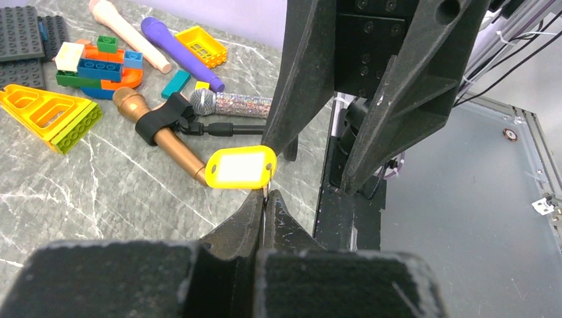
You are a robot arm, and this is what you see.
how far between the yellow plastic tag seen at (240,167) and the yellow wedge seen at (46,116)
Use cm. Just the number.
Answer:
48.6
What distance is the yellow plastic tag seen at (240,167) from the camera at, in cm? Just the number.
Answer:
14.4
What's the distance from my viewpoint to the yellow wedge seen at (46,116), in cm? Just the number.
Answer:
46.1
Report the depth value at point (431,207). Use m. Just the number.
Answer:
0.554
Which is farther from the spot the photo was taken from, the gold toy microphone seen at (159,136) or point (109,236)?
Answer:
gold toy microphone seen at (159,136)
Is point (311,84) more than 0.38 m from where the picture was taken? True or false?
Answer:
False
